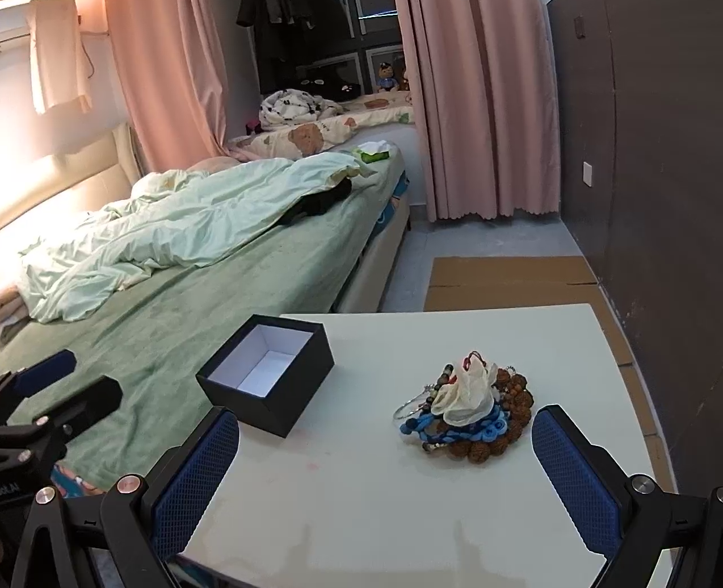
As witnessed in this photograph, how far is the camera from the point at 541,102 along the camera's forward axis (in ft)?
4.275

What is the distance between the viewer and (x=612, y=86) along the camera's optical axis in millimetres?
751

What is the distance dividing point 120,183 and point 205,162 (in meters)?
0.888

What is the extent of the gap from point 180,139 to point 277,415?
2.282m

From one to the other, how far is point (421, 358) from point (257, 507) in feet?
0.776

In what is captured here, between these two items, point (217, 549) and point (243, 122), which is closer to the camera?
point (217, 549)

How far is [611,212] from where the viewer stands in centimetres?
95.3

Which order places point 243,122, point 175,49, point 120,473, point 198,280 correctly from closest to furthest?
point 120,473, point 198,280, point 175,49, point 243,122

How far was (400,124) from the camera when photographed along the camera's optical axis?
1660 millimetres

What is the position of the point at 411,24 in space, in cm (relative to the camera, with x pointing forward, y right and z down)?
(124.9, 20.2, -124.1)

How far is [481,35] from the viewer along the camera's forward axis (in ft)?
3.987

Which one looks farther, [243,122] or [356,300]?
[243,122]

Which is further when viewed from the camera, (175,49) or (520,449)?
(175,49)

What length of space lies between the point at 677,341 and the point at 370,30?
2.743 m

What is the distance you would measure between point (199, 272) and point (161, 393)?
41.0 cm

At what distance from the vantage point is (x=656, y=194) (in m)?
0.629

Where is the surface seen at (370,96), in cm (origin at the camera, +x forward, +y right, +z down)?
(233.0, 4.5, -147.5)

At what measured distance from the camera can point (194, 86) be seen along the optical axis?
5.263 feet

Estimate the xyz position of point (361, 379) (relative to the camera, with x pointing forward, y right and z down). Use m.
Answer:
(0.378, 0.000, 0.093)

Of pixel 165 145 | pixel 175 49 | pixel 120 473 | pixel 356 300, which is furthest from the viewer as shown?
pixel 165 145

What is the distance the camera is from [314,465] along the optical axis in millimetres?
293

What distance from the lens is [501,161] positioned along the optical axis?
1507 millimetres

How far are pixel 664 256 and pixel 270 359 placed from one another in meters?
0.903
